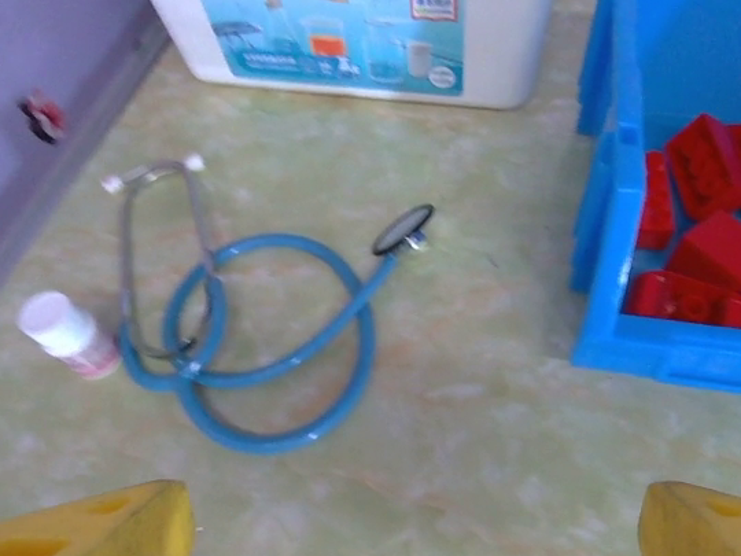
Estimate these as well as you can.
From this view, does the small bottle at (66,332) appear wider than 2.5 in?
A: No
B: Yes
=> A
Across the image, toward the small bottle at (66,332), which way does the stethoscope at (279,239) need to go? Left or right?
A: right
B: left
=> B
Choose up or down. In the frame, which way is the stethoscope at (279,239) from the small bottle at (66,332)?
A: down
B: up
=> B
